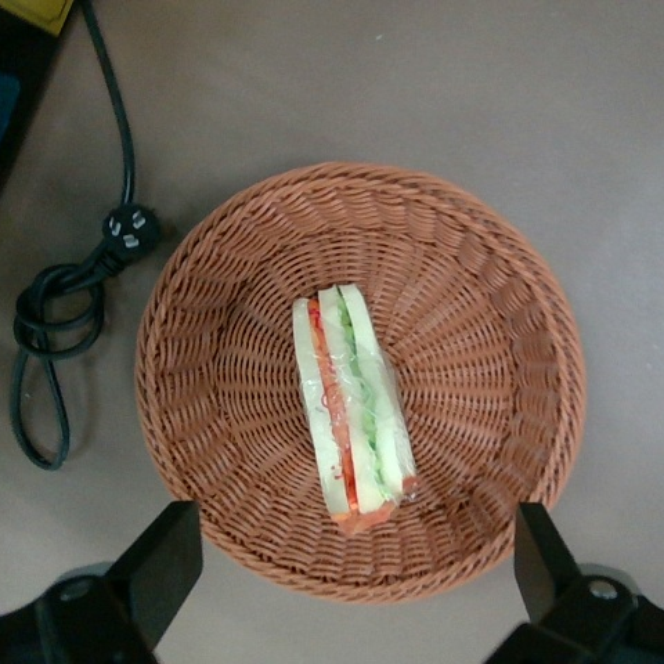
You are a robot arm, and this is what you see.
Would a gripper entering from the left border of the photo reach the basket at <471, 311> sooner than one entering from the right border?
no

Sliding the camera sideways to get the basket at <471, 311> out of the shot quickest, which way should it move, right or left?
left

